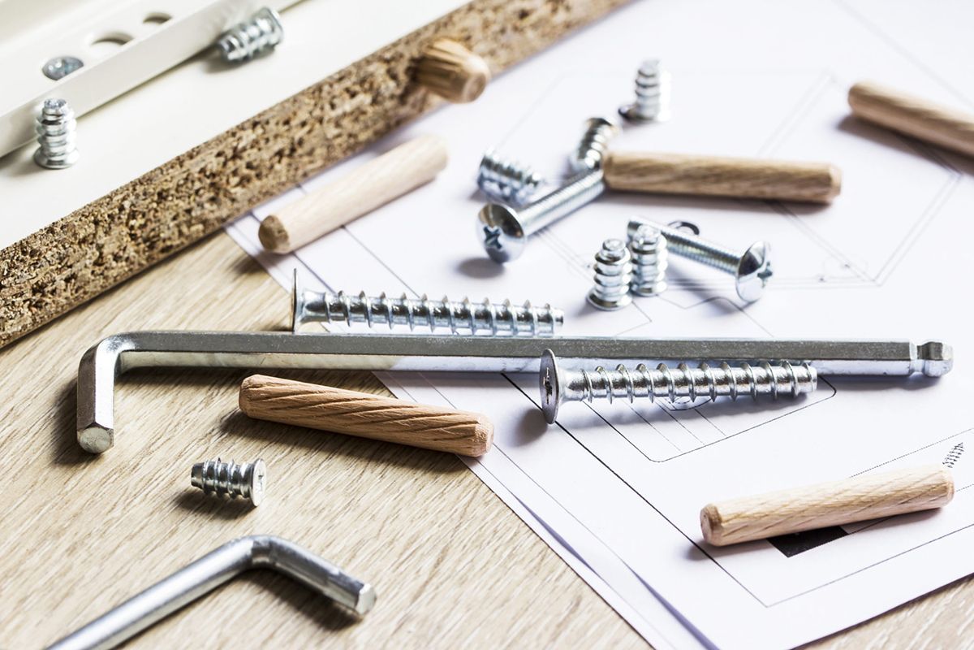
depth reading for the round head bolt near (754, 271) = 0.34 m.
depth of the euro screw near (424, 313) = 0.33 m.
the long silver screw near (670, 383) z-depth = 0.32 m.
depth at the light wooden dowel near (366, 415) = 0.31 m.
